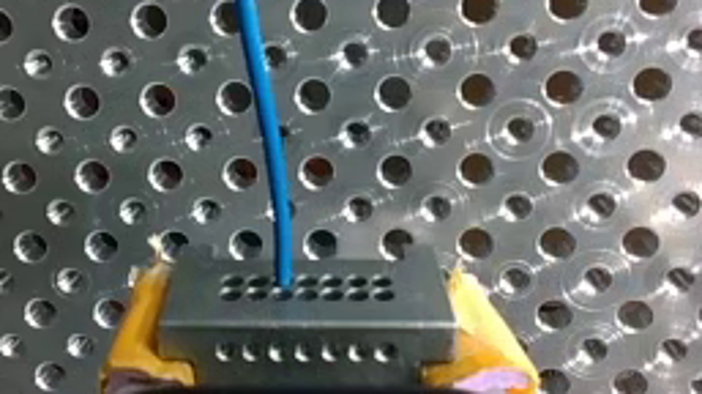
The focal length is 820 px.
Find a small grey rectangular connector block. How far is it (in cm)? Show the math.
Pixel: (351, 329)
Opposite edges: (162, 321), (454, 318)
Apparent size = √((454 - 162)² + (321 - 318)²) = 292 px
True size ≈ 4.1 cm
Depth = focal length · true size / apparent size = 820 · 4.1 / 292 = 11.5 cm
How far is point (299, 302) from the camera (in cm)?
11.9
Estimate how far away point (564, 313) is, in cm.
21.9
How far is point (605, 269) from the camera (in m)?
0.212
